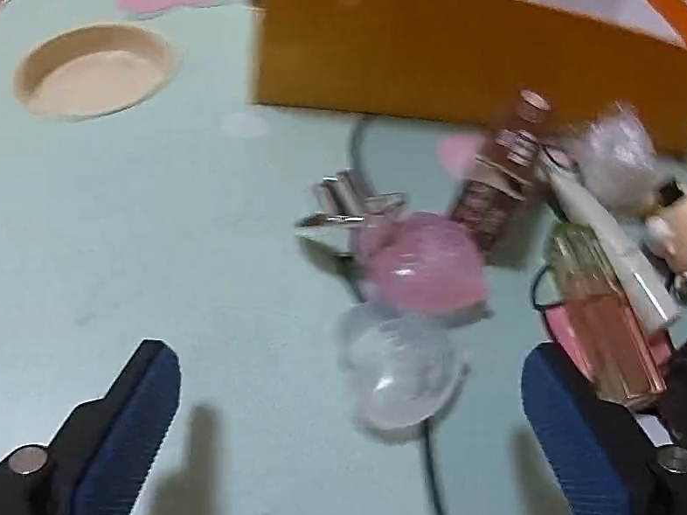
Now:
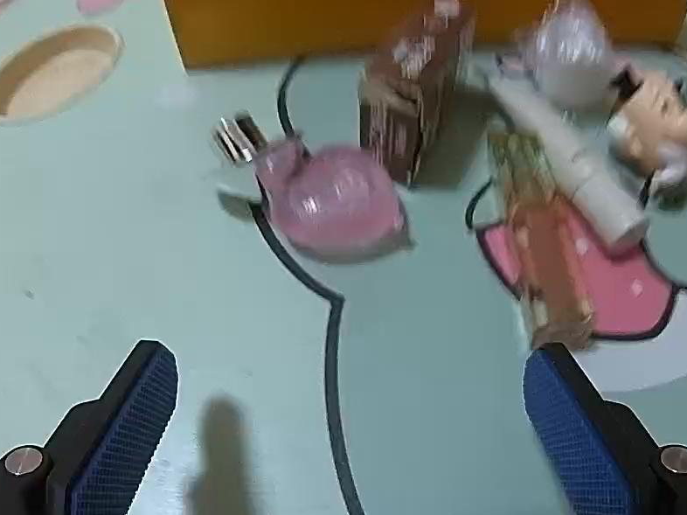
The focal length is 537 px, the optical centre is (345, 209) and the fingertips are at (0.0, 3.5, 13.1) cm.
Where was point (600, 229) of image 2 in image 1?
[643, 318]
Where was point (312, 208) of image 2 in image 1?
[407, 272]
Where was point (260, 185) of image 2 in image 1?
[353, 241]
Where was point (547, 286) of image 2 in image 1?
[610, 363]
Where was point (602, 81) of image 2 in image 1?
[648, 186]
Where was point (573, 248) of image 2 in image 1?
[628, 332]
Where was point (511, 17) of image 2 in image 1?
[563, 113]
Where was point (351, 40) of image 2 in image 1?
[422, 109]
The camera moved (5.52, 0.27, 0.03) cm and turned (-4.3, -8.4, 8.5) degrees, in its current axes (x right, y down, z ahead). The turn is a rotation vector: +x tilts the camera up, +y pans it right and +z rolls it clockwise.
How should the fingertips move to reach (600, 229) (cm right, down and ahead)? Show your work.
In image 1: (643, 318)
Lens distortion: too large to triangulate
Depth ≈ 15.1 cm
Right of the camera ≈ 7.8 cm
Down from the camera ≈ 0.6 cm
From the fingertips = (right, down, depth) - fingertips = (7.8, 0.6, 15.1) - (0.0, 3.5, 13.1) = (7.8, -2.9, 2.0) cm
Between the fingers? no
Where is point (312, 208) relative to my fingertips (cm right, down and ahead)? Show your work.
In image 1: (407, 272)
Lens distortion: small
Without the rotation = (407, 272) rotated by (4.3, 8.4, -8.5) degrees = (494, 217)
Parallax in x = 494 - 312 = 182 px
Pixels from centre = 494 - 345 = 149 px
Depth = (focal length · move right - pixels from centre · move ahead) / parallax = (537 · 5.52 - 149 · 0.03) / 182 = (2964.24 - 4.47) / 182 = 2959.77 / 182 = 16.3 cm
Right of the camera = (x - centre x) · depth / focal length = (312 - 345) · 16.3 / 537 = -1.0 cm
Down from the camera = (y - centre y) · depth / focal length = (208 - 209) · 16.3 / 537 = 0.0 cm
From the fingertips = (right, down, depth) - fingertips = (-1.0, 0.0, 16.3) - (0.0, 3.5, 13.1) = (-1.0, -3.5, 3.2) cm
Between the fingers? no
